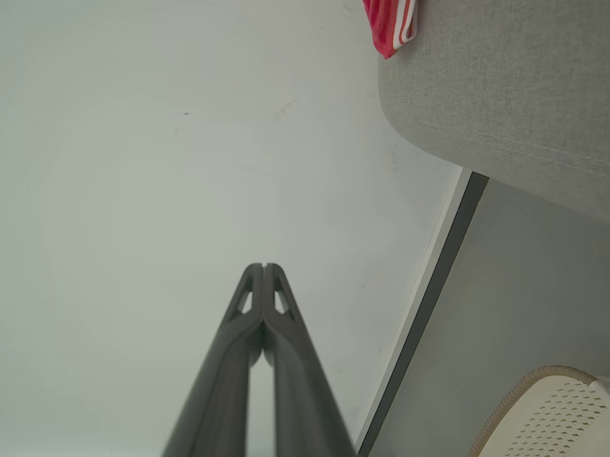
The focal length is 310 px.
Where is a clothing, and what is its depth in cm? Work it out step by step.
Position in the image: (391, 23)
Edges: (371, 29), (414, 29)
Span in pixels = 414 - 371 = 43 px
Physical span ≈ 3.7 cm
Distance = focal length * physical span / span in pixels = 310 * 3.7 / 43 = 26.7 cm
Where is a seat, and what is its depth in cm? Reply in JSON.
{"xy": [530, 94], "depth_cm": 17.3}
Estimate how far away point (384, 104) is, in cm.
38.2
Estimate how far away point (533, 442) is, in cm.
40.0
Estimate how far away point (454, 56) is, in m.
0.229
